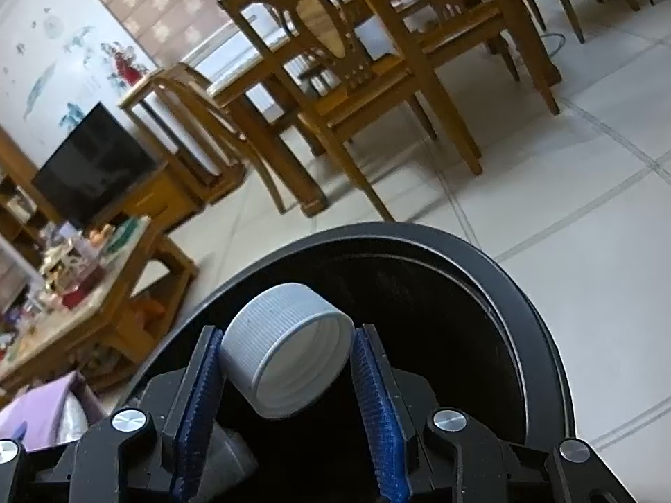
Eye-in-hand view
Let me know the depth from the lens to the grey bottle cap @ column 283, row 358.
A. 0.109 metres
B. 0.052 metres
A
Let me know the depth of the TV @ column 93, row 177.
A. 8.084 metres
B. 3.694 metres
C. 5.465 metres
B
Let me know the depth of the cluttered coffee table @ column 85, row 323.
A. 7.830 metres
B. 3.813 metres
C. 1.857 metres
C
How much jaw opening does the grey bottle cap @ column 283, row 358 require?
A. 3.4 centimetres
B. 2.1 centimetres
A
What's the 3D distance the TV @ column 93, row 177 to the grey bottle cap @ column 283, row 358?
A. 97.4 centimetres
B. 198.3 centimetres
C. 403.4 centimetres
C
